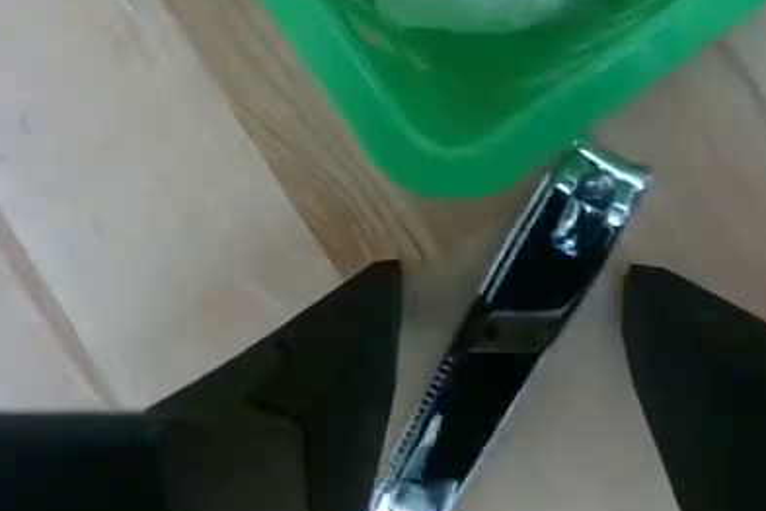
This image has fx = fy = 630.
finger-to-slim chrome metal nail clipper seen at (x=509, y=318) gap - 1.0 cm.
